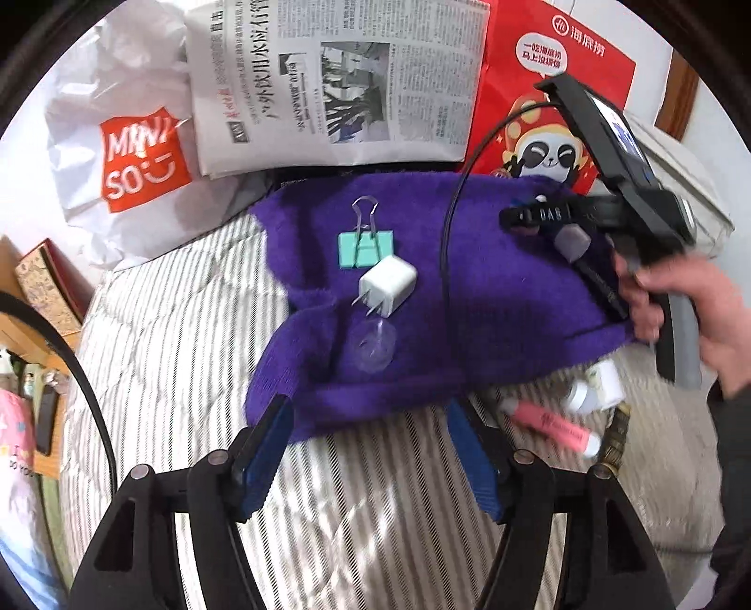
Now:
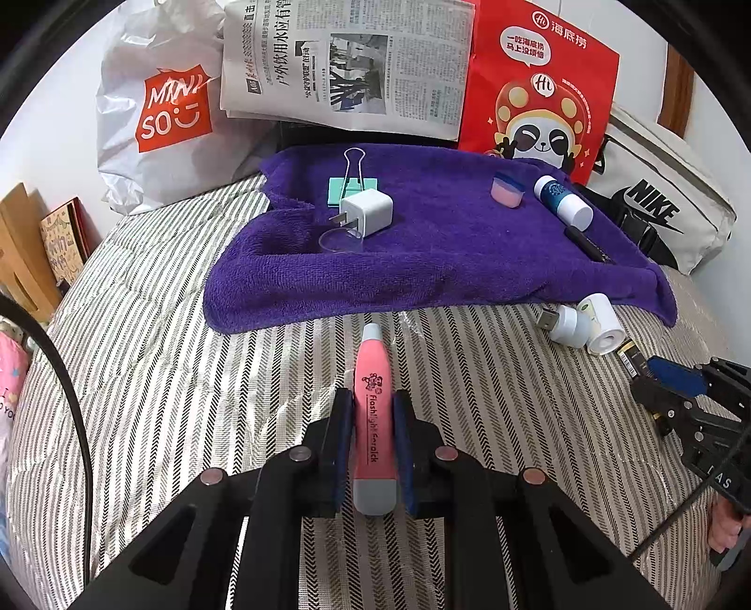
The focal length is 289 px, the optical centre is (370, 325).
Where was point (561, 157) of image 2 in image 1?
[567, 170]
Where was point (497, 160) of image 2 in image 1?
[505, 181]
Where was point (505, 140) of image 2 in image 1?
[513, 158]
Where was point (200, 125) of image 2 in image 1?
[176, 177]
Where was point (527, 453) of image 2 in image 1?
hidden
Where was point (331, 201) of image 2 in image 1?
[344, 262]
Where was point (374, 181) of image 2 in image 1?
[389, 236]
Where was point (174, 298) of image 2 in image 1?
[203, 401]
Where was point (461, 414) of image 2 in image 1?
hidden
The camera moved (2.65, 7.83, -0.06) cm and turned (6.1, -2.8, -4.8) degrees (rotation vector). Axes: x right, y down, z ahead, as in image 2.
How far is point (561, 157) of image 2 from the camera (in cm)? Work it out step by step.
In image 1: (567, 170)
Lens distortion: too large to triangulate
Depth ≈ 28.4 cm
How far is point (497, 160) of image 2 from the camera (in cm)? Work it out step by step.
In image 1: (505, 181)
Lens distortion: too large to triangulate
Depth ≈ 27.9 cm
